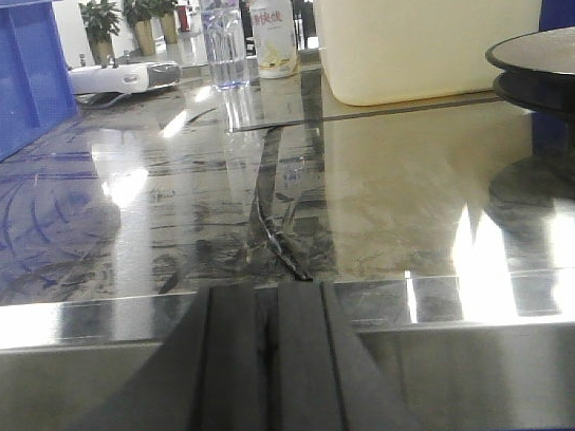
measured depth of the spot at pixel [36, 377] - 23.6 centimeters
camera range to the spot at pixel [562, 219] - 31.6 centimeters
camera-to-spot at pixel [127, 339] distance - 23.4 centimeters
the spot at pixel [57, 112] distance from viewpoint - 68.9 centimeters
